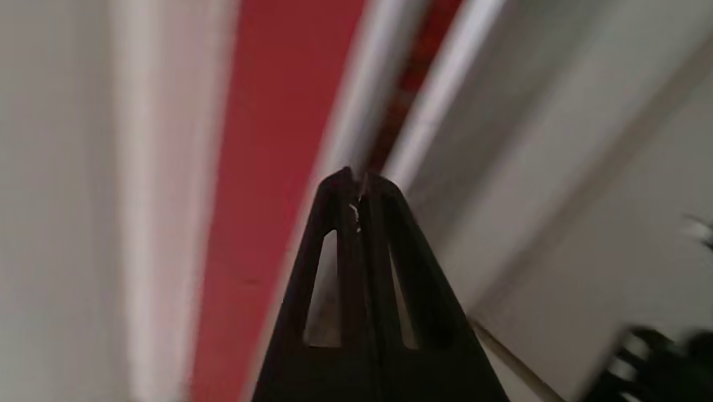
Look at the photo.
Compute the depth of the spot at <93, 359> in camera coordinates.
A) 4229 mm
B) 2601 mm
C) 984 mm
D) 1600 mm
C
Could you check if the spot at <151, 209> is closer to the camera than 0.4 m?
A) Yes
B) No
B
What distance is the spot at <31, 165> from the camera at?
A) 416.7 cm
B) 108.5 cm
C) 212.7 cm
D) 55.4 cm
D
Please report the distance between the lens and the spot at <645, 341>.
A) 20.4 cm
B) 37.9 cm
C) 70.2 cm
C
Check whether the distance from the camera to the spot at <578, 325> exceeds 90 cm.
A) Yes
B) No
A
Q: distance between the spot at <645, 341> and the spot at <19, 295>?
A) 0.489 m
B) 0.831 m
B
